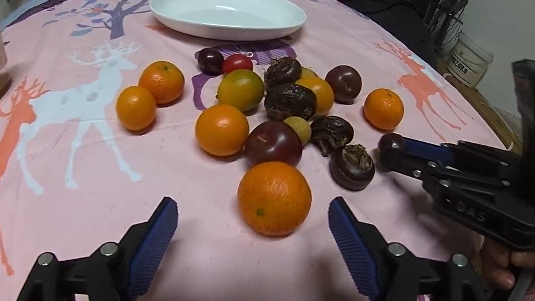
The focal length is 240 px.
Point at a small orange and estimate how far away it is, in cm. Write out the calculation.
Location: (274, 191)
Opposite edges: (247, 171), (300, 224)
Apparent size = √((300 − 247)² + (224 − 171)²) = 75 px
Real size ≈ 4.1 cm
Depth = focal length × real size / apparent size = 240 × 4.1 / 75 = 13.1 cm
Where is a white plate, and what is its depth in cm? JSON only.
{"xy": [223, 13], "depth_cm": 37.0}
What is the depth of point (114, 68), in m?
0.233
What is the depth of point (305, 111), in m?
0.186
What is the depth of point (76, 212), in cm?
12.4
